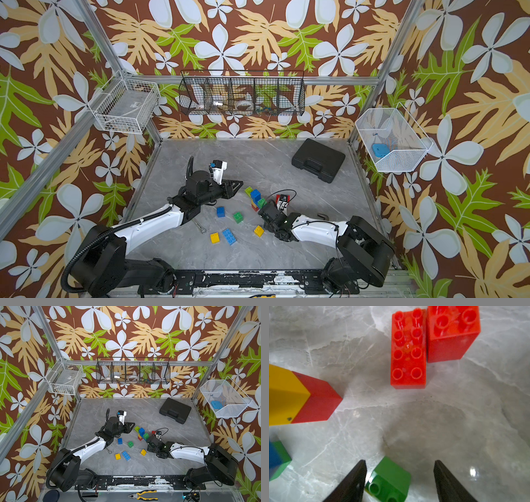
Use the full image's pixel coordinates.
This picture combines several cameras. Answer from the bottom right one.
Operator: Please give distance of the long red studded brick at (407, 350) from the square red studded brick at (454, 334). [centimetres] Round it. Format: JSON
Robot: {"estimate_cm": 4}
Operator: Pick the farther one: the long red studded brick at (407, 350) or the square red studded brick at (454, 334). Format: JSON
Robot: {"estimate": "long red studded brick"}
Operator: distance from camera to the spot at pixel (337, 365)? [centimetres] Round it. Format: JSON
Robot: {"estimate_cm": 13}
